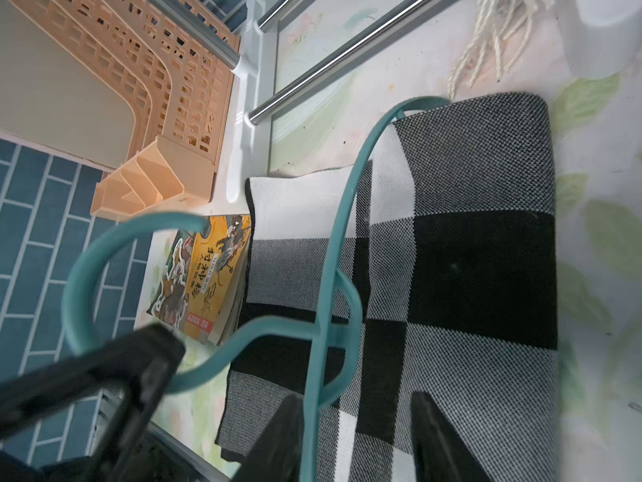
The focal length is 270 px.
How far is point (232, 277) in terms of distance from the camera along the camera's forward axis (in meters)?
0.365

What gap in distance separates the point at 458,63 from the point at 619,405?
26.5 centimetres

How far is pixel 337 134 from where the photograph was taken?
12.98 inches

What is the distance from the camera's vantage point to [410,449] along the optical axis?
0.179 metres

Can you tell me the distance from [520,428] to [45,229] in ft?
2.583

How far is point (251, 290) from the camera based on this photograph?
34.8 centimetres

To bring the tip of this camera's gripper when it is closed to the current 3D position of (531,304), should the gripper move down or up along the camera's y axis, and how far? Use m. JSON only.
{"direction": "up", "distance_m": 0.019}

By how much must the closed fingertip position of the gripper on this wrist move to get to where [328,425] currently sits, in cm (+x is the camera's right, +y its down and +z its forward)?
(-0.3, 9.8, 14.3)

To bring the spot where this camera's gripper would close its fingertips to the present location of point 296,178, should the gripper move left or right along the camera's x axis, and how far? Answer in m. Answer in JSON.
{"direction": "left", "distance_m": 0.039}

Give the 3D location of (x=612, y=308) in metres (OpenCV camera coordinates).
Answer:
(0.169, 0.036, 0.139)

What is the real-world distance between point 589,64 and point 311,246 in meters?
0.258

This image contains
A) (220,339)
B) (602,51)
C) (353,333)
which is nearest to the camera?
(353,333)

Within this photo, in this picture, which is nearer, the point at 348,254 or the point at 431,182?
the point at 431,182

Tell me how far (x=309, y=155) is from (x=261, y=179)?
68 millimetres

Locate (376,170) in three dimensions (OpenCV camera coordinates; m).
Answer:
(0.048, -0.056, 0.229)

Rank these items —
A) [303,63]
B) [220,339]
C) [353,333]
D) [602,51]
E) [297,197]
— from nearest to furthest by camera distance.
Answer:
[353,333] < [602,51] < [297,197] < [220,339] < [303,63]

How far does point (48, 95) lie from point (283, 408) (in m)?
0.667

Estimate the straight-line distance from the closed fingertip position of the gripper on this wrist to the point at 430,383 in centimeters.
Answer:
10.9

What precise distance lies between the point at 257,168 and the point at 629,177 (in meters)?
0.364

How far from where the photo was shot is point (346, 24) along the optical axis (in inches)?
14.54

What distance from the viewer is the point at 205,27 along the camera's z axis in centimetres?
37.0

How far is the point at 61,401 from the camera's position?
79 millimetres

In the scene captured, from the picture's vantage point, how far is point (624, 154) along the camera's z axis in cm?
15.1

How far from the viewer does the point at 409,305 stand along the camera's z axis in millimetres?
196

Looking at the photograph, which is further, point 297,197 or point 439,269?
point 297,197

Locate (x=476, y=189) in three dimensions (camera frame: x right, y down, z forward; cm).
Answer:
(10.7, -3.3, 17.6)
